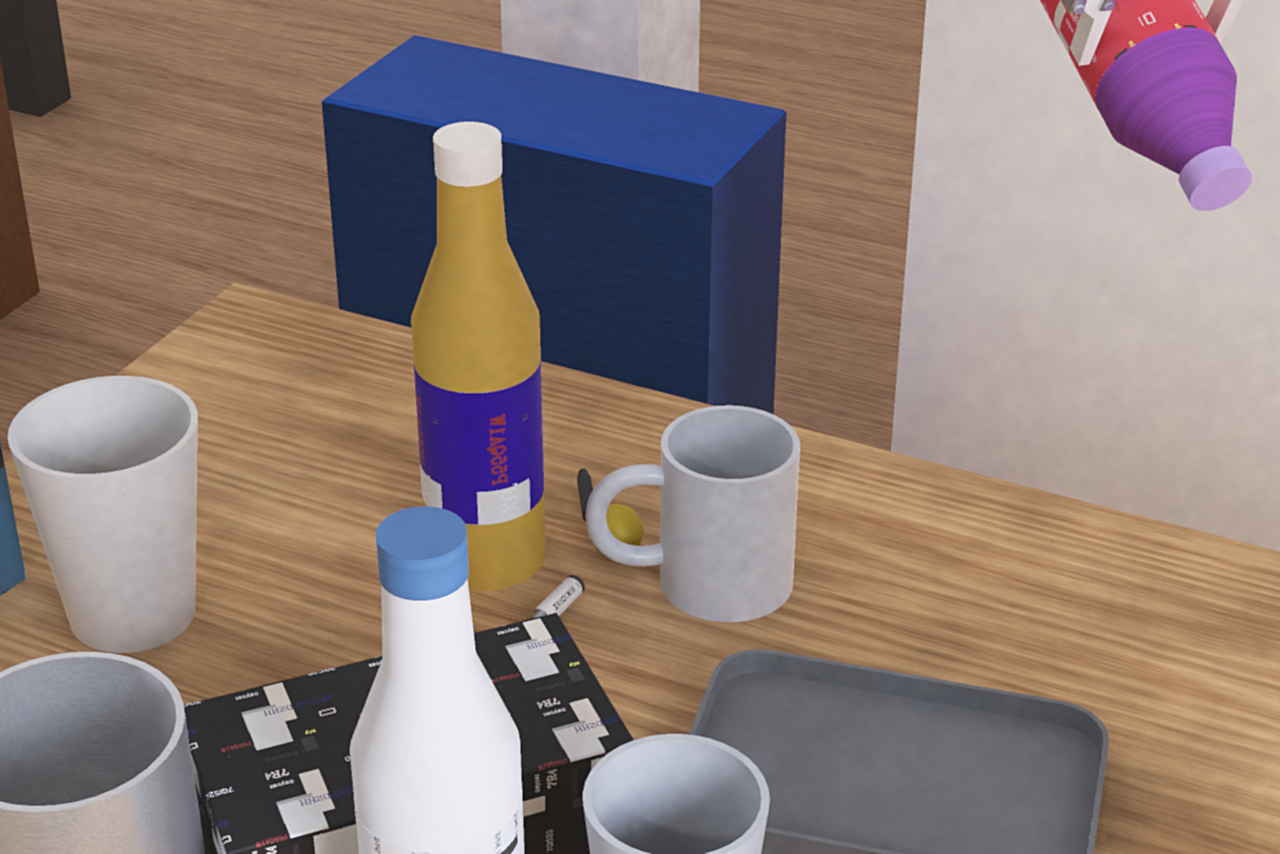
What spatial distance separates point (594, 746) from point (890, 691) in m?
0.178

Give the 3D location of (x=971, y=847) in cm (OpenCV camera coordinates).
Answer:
(14.0, 17.7, 92.5)

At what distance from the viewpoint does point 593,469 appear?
1165 millimetres

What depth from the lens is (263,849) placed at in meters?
0.843

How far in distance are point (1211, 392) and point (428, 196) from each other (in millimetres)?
869

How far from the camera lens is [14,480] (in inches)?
45.46

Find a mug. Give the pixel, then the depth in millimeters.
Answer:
[715, 520], 1024 millimeters

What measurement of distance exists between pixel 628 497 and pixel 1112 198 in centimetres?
127.4

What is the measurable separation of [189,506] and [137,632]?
6.8 cm

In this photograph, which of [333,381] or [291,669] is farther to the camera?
[333,381]

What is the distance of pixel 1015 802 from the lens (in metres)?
0.948

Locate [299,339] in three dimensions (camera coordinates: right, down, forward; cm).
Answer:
(-19.8, -5.1, 127.6)

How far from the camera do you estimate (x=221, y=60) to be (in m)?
3.913

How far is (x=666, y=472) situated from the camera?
3.389ft

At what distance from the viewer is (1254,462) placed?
236.7 cm

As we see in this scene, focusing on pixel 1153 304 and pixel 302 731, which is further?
pixel 1153 304

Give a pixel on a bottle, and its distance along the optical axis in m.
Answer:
(433, 708), 0.744 m

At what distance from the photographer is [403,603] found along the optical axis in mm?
725
